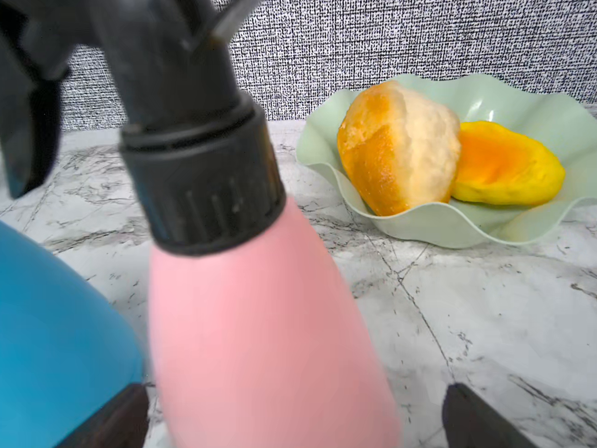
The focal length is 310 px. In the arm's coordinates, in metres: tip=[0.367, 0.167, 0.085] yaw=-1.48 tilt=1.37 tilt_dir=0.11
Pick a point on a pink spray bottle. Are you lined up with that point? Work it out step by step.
Pink spray bottle: at (264, 343)
Spot straight below the gripper: (300, 404)
Gap right in the image ≈ -0.005 m
Gap up in the image ≈ -0.001 m
Image right, in the arm's axes = (cos(yaw), sin(yaw)) = (cos(-1.48), sin(-1.48)) = (0.091, -0.996)
Image up, in the arm's axes = (-sin(yaw), cos(yaw)) = (0.996, 0.091)
Move = gap right × image right + gap up × image up = -0.005 × (0.091, -0.996) + (-0.001) × (0.996, 0.091) = (-0.001, 0.005) m
New position = tip + move = (0.367, 0.167) + (-0.001, 0.005) = (0.366, 0.172) m
Length of the move = √((-0.001)² + 0.005²) = 0.005 m
Lined up (within 0.02 m)? 0.005 < 0.02, so yes
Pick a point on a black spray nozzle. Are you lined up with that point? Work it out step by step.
Black spray nozzle: at (136, 57)
Spot straight below the gripper: (300, 404)
Gap right in the image ≈ -0.018 m
Gap up in the image ≈ 0.015 m
Image right, in the arm's axes = (cos(yaw), sin(yaw)) = (cos(-1.48), sin(-1.48)) = (0.091, -0.996)
Image up, in the arm's axes = (-sin(yaw), cos(yaw)) = (0.996, 0.091)
Move = gap right × image right + gap up × image up = -0.018 × (0.091, -0.996) + 0.015 × (0.996, 0.091) = (0.013, 0.019) m
New position = tip + move = (0.367, 0.167) + (0.013, 0.019) = (0.380, 0.186) m
Length of the move = √(0.013² + 0.019²) = 0.023 m
Lined up (within 0.02 m)? 0.023 ≥ 0.02, so no
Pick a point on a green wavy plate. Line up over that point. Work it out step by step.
Green wavy plate: at (559, 119)
Spot straight below the gripper: (300, 404)
Gap right in the image ≈ 0.209 m
Gap up in the image ≈ 0.204 m
Image right, in the arm's axes = (cos(yaw), sin(yaw)) = (cos(-1.48), sin(-1.48)) = (0.091, -0.996)
Image up, in the arm's axes = (-sin(yaw), cos(yaw)) = (0.996, 0.091)
Move = gap right × image right + gap up × image up = 0.209 × (0.091, -0.996) + 0.204 × (0.996, 0.091) = (0.222, -0.190) m
New position = tip + move = (0.367, 0.167) + (0.222, -0.190) = (0.589, -0.023) m
Length of the move = √(0.222² + (-0.190)²) = 0.292 m
Lined up already (within 0.02 m)? 0.292 ≥ 0.02, so no
